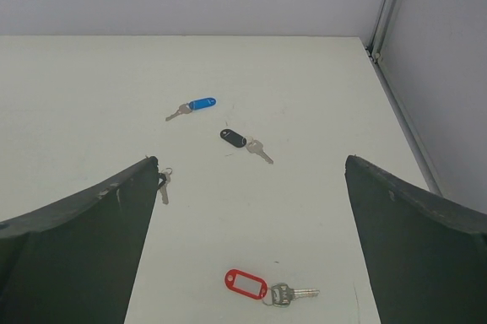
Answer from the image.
finger-to-black-tagged key at (228, 134) gap: 0.38m
side shift to align with the blue key at (207, 102): left: 0.08m
the blue key at (207, 102) along-axis distance ahead of gripper: 0.32m
